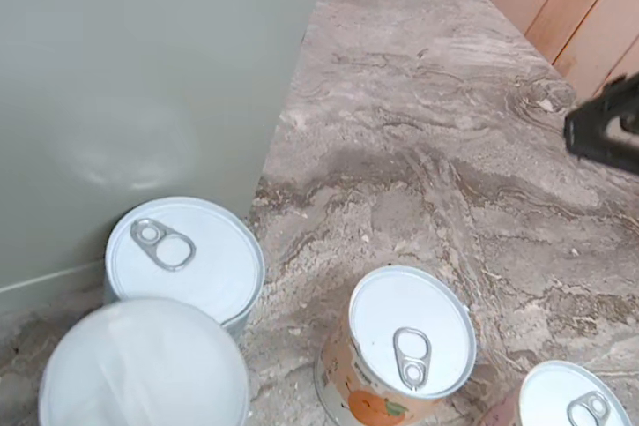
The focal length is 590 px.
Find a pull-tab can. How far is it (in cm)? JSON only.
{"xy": [402, 339], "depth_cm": 31.7}
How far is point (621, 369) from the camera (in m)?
0.455
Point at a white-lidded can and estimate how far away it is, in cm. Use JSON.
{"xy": [184, 250], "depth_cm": 29.7}
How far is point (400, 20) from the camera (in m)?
0.625
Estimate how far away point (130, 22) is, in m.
0.221
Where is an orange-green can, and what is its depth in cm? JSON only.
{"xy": [143, 383], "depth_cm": 22.6}
